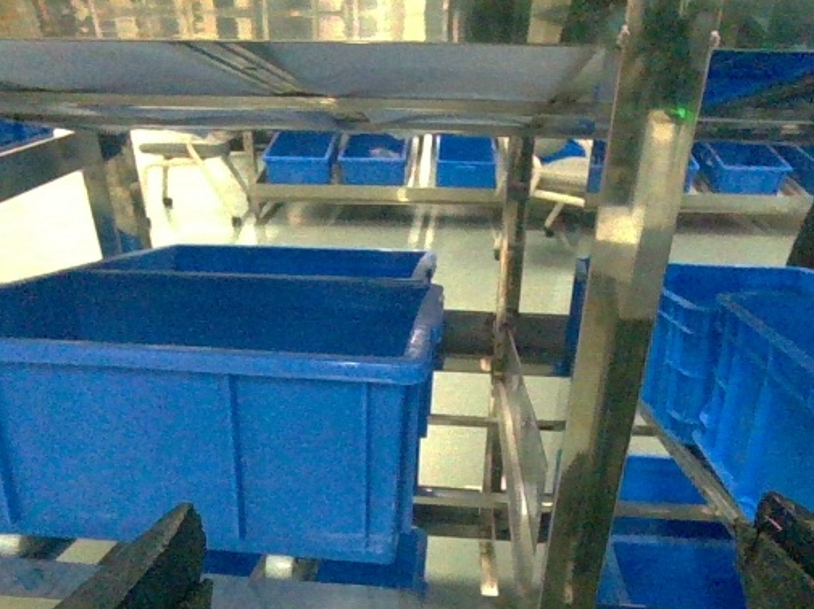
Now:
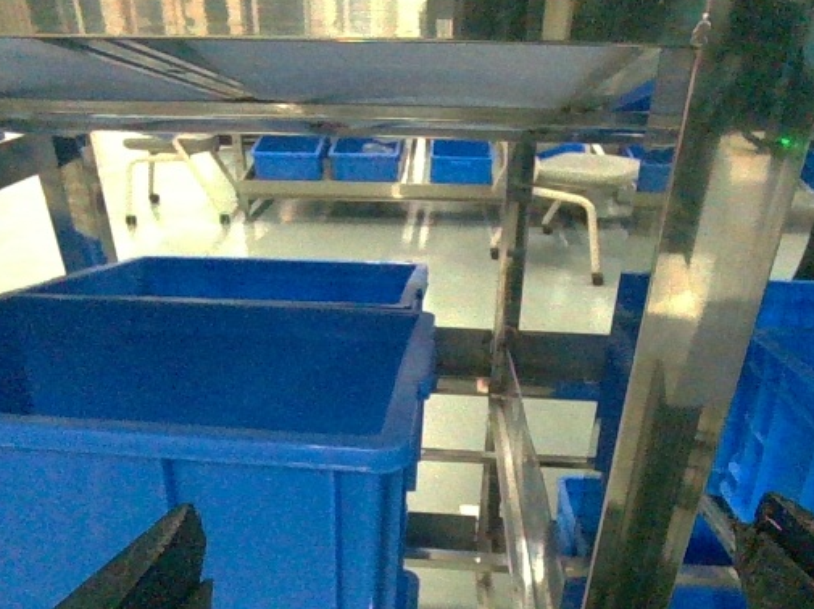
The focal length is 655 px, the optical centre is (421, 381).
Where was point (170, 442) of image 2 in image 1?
[230, 359]
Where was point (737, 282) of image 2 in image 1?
[659, 213]
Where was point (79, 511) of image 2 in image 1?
[158, 422]
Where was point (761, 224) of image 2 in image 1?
[670, 171]
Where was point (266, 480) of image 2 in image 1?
[310, 394]
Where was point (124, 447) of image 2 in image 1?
[200, 363]
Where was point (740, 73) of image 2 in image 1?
[652, 64]
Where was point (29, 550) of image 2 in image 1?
[114, 457]
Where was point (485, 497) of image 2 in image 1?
[488, 470]
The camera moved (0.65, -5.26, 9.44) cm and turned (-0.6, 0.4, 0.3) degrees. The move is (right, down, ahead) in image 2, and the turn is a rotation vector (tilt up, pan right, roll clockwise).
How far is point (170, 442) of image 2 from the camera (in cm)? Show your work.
Same point in image 1: (230, 359)
Lens distortion: small
Corrected for the turn = (230, 359) rotated by (0.6, -0.4, -0.3) degrees = (225, 353)
Parallax in y = 353 - 442 = -89 px
Pixels from centre = 353 - 381 = -28 px
Depth = (focal length × move down - pixels from centre × move ahead) / parallax = (655 × (-5.26) - (-28) × 9.44) / (-89) = (-3445.3 - (-264.32)) / (-89) = -3180.98 / (-89) = 35.7 cm
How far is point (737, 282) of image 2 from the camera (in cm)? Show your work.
Same point in image 1: (659, 213)
Lens distortion: small
Corrected for the turn = (659, 213) rotated by (0.6, -0.4, -0.3) degrees = (654, 205)
Parallax in x = 654 - 737 = -83 px
Pixels from centre = 654 - 421 = 233 px
Depth = (focal length × move right - pixels from centre × move ahead) / parallax = (655 × 0.65 - 233 × 9.44) / (-83) = (425.75 - 2199.52) / (-83) = -1773.77 / (-83) = 21.4 cm
